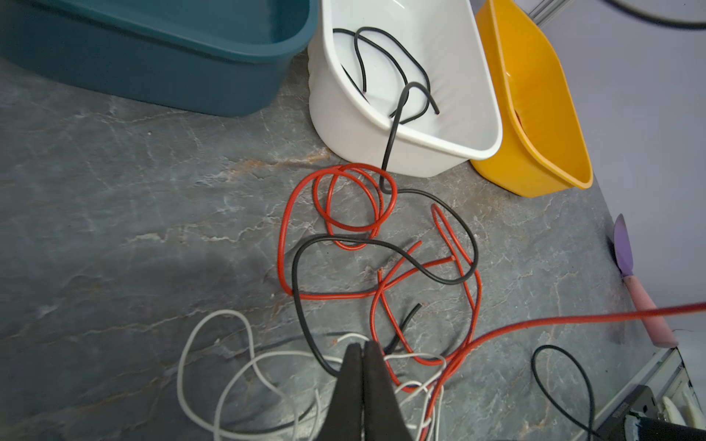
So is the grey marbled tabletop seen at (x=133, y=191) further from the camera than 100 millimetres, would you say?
yep
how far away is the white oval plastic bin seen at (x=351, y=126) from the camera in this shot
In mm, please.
Looks like 157 millimetres.
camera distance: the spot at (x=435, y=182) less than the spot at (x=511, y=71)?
yep
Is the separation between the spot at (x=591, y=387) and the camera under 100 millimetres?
nope
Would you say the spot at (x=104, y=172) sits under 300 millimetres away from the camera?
yep
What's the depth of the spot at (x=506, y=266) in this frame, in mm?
The depth is 272 millimetres.
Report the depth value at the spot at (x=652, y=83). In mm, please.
Looks like 488 millimetres.
